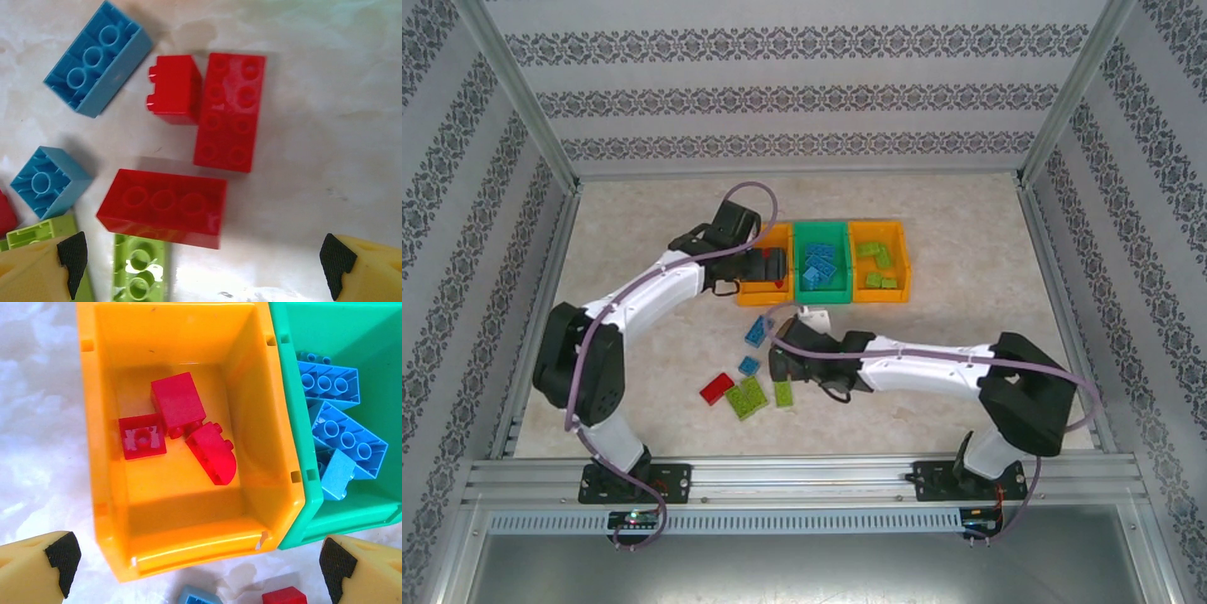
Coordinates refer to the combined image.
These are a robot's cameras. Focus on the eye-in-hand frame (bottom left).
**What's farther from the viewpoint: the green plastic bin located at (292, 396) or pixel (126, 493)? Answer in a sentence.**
For the green plastic bin located at (292, 396) versus pixel (126, 493), the deeper object is pixel (126, 493).

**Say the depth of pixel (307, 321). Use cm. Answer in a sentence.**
Pixel (307, 321) is at a depth of 18.4 centimetres.

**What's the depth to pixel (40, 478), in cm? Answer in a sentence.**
Pixel (40, 478) lies at roughly 19.4 centimetres from the camera.

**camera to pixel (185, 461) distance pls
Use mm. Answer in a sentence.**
The range from the camera to pixel (185, 461) is 215 millimetres.

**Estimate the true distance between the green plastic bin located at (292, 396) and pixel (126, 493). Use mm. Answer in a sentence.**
The segment joining the green plastic bin located at (292, 396) and pixel (126, 493) has a length of 141 millimetres.

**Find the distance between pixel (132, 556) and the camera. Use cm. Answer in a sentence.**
The camera is separated from pixel (132, 556) by 15.7 centimetres.

